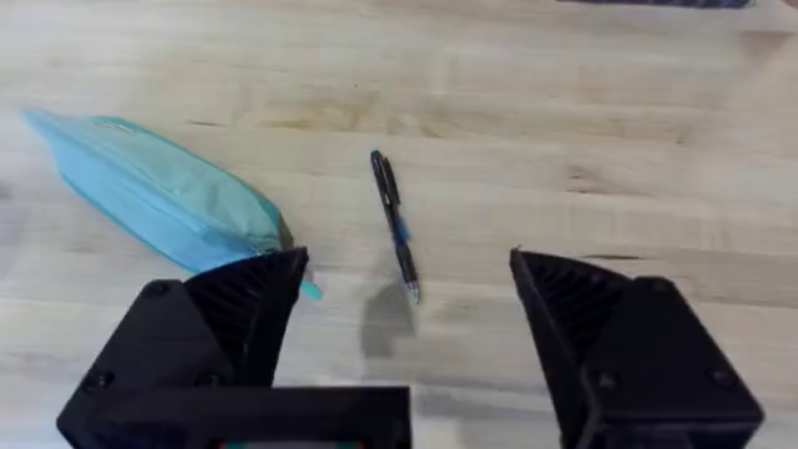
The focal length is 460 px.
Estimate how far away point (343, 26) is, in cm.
47.2
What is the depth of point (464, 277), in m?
0.408
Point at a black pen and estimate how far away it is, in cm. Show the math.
Position in the image: (395, 225)
Endpoints: (377, 150), (418, 302)
Size in pixels = √((418 − 377)² + (302 − 150)²) = 157 px
Actual size ≈ 14.5 cm
Depth = focal length × actual size / size in pixels = 460 × 14.5 / 157 = 42.5 cm
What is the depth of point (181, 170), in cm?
36.2
